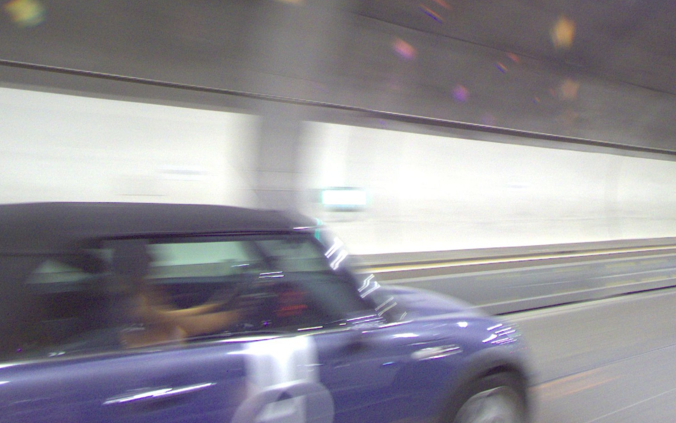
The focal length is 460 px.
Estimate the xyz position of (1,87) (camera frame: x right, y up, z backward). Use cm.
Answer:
(-544, 193, -750)

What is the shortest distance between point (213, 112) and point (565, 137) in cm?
1097

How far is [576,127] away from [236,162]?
1108 cm

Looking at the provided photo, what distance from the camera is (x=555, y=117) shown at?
45.2 feet

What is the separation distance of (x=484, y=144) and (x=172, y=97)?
27.8 ft

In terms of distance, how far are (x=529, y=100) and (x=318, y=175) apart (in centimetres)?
677

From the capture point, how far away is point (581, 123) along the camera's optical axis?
14507 mm

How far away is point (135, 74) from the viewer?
8.27m

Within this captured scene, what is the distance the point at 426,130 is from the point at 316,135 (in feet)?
10.3

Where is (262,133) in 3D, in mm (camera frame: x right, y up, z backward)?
(-1597, 1595, -9780)

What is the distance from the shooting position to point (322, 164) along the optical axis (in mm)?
10631

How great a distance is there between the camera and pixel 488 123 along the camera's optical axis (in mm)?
12709

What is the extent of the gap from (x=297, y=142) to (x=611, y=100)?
10.7 m

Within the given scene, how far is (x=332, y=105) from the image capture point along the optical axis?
1023 cm

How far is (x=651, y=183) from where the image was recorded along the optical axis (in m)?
17.8

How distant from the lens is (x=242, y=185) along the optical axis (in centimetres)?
976

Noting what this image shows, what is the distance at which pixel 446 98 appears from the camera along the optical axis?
1159cm

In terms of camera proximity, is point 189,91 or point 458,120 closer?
point 189,91

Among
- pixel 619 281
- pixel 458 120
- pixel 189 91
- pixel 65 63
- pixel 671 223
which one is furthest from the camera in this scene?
pixel 671 223

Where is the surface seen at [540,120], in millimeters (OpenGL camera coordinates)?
(6054, 2610, -13520)

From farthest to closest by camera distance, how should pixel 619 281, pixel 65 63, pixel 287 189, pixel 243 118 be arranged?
pixel 287 189 → pixel 243 118 → pixel 65 63 → pixel 619 281

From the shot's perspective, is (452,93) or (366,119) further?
(452,93)

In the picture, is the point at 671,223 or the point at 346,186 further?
the point at 671,223
